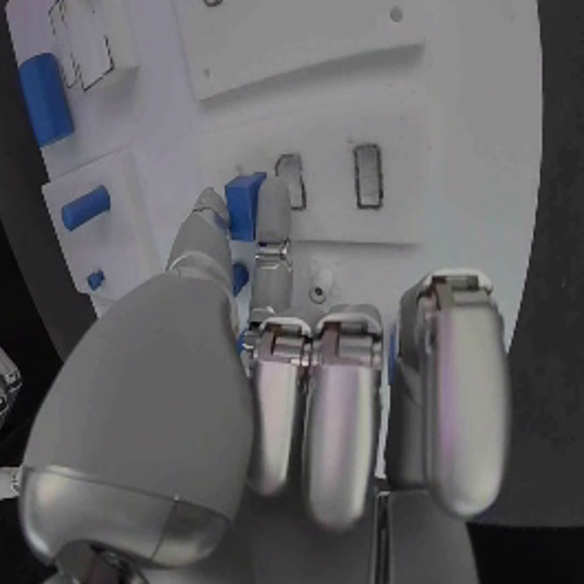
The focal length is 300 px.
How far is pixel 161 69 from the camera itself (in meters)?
0.139

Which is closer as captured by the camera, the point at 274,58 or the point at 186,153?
the point at 274,58

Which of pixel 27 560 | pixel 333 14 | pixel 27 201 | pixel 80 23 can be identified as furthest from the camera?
pixel 27 560

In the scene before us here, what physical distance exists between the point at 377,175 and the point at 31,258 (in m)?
0.470

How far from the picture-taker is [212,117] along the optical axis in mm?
144

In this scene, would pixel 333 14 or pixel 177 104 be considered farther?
pixel 177 104

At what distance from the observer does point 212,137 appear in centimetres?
14.2

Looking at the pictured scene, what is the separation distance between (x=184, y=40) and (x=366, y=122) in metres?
0.095

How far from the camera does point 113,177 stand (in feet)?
0.568

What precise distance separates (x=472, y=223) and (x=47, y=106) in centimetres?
27.3

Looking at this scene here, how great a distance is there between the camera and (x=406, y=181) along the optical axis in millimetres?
120

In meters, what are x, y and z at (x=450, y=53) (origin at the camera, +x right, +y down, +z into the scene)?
(0.067, -0.072, 0.097)

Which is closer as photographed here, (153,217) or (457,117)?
(457,117)

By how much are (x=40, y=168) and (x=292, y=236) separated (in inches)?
11.65

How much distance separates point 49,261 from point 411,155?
412 millimetres

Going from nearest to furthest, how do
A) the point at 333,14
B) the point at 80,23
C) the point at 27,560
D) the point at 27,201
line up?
the point at 333,14
the point at 80,23
the point at 27,201
the point at 27,560

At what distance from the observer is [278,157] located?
135 millimetres

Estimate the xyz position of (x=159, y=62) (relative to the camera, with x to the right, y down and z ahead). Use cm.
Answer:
(-7.0, -10.6, 13.8)

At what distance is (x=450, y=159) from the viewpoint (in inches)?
4.52

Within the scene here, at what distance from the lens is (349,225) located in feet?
0.449

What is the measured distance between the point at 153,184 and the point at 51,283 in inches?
11.31

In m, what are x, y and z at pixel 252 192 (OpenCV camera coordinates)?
(-0.017, -0.035, 0.127)

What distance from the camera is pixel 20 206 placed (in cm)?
28.5
